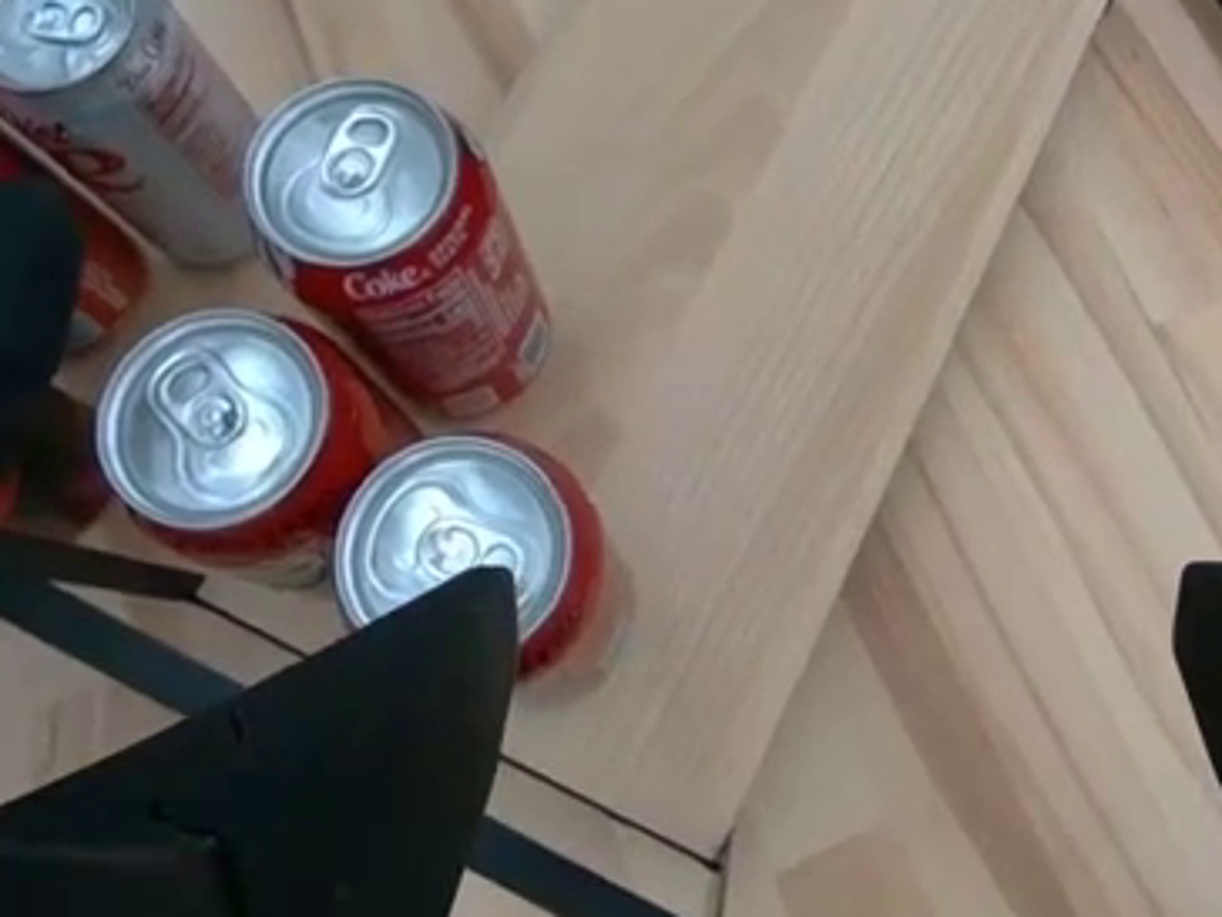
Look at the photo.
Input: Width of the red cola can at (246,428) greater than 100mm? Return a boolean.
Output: false
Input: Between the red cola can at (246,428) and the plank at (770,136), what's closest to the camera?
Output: red cola can
